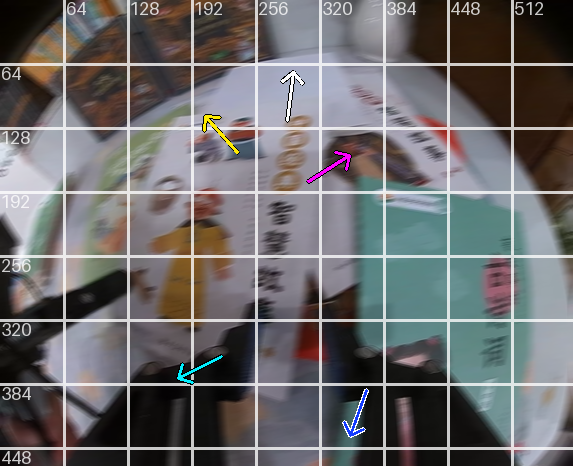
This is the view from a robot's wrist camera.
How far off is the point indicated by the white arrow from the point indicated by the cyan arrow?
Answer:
approximately 33.7cm
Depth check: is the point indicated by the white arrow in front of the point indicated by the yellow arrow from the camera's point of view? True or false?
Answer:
false
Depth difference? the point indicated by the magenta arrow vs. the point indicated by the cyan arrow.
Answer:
approximately 9.6cm
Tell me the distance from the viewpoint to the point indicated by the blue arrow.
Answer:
approximately 10.1cm
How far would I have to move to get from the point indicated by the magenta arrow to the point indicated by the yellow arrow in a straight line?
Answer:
approximately 15.6cm
